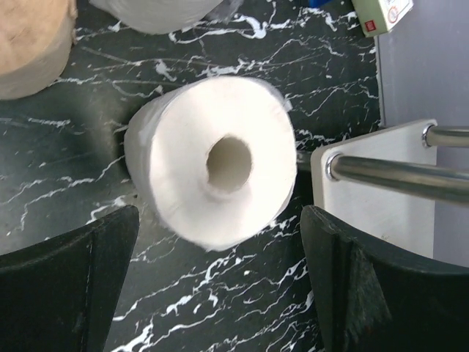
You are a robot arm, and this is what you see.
If you set aside whichever of the plastic-wrapped roll @ (37,28) and the white roll @ (212,194) is farther from the camera, is the white roll @ (212,194) what remains?
A) no
B) yes
Answer: A
In the camera image, is it false that the white roll @ (212,194) isn't on the plastic-wrapped roll @ (37,28)'s left?
A) no
B) yes
Answer: A
In the horizontal range covered by the plastic-wrapped roll @ (37,28) and the white roll @ (212,194), is the plastic-wrapped roll @ (37,28) at the left or right end?
A) right
B) left
Answer: B
With a gradient filter shading the lower part of the frame, which of the white roll @ (212,194) or the plastic-wrapped roll @ (37,28) receives heavier shading?
A) the white roll
B) the plastic-wrapped roll
Answer: A
